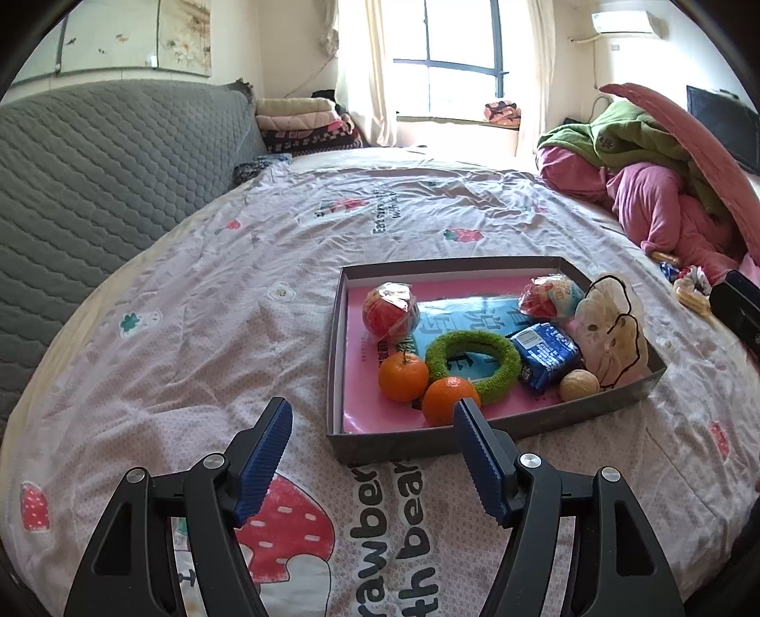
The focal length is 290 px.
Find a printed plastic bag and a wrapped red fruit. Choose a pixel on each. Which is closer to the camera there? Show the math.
Printed plastic bag: at (610, 332), depth ≈ 20.2 cm
Wrapped red fruit: at (389, 313), depth ≈ 23.8 cm
Compare the depths: 20.2 < 23.8
Closer to the camera: printed plastic bag
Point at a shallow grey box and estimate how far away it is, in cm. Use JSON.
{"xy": [475, 263], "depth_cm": 34.8}
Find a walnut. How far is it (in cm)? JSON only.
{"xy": [579, 387], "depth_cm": 17.7}
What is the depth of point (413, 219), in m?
0.519
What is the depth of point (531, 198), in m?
0.610
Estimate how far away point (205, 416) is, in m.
0.213
